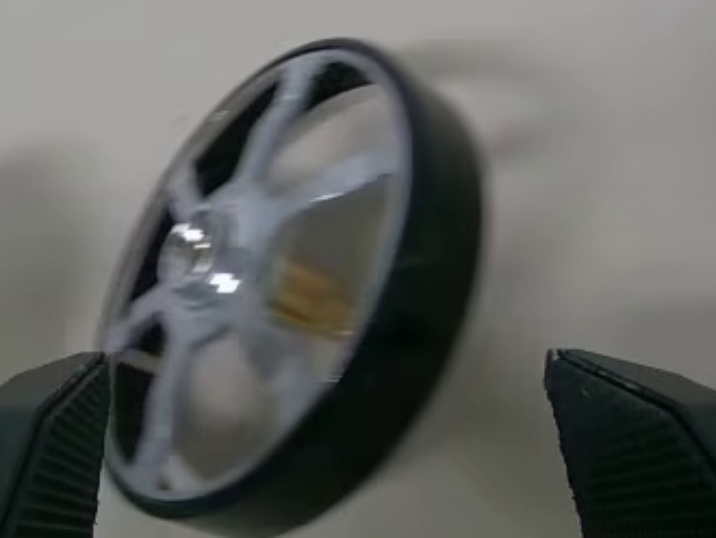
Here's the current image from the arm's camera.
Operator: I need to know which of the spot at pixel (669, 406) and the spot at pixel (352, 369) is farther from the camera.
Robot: the spot at pixel (352, 369)
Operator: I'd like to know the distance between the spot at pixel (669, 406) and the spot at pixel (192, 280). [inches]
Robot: 3.0 inches
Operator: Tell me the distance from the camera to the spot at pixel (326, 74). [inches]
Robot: 5.3 inches
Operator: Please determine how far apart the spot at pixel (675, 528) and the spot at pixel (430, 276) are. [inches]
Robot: 1.6 inches
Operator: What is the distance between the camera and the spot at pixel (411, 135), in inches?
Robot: 4.4 inches
